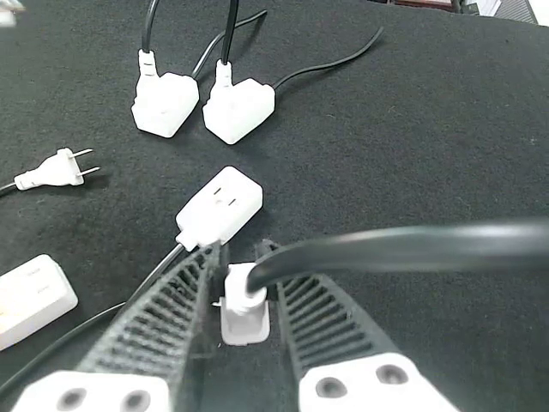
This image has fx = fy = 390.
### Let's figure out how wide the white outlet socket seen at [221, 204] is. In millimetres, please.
about 33 mm

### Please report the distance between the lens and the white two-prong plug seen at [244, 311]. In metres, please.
about 0.111 m

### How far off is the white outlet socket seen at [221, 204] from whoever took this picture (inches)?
about 8.8 in

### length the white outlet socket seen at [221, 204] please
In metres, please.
about 0.055 m

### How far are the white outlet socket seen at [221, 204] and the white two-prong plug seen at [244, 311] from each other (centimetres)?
about 11.8 cm

